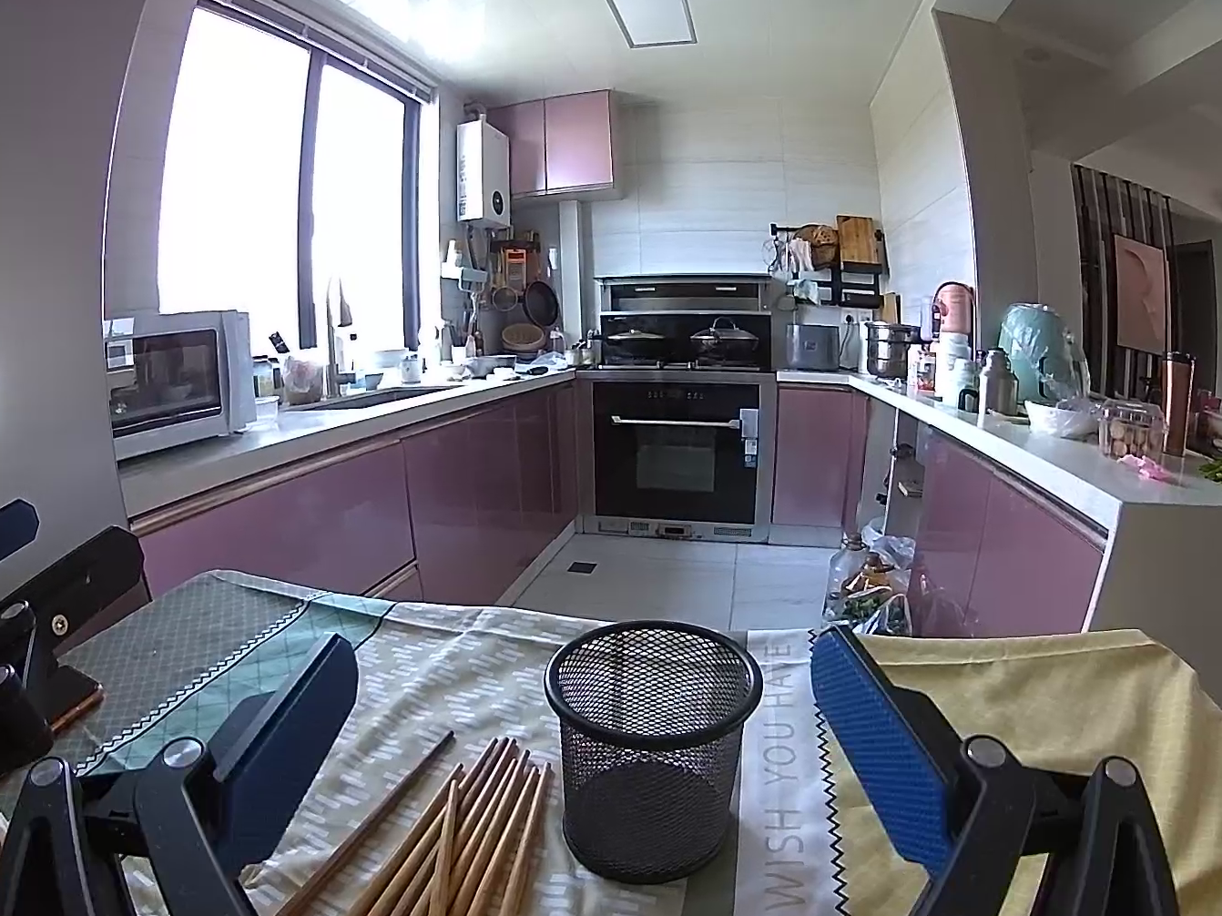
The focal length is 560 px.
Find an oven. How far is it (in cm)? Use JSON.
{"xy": [680, 462], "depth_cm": 253.0}
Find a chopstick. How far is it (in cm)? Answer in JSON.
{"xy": [296, 905], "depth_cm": 17.5}
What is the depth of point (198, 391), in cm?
86.7
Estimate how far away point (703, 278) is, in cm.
269.6
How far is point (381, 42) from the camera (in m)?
1.68
